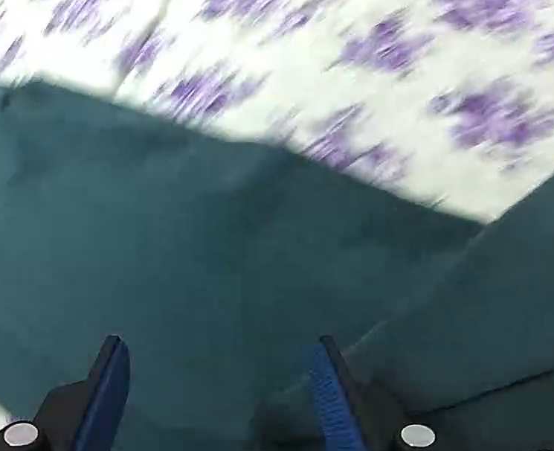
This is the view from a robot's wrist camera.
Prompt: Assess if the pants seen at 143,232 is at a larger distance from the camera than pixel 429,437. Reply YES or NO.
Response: YES

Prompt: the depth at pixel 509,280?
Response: 17.7 cm

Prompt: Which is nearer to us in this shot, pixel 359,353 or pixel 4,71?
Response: Pixel 359,353

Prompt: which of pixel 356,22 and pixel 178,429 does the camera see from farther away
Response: Pixel 356,22

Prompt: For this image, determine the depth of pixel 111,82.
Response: 28.9 cm

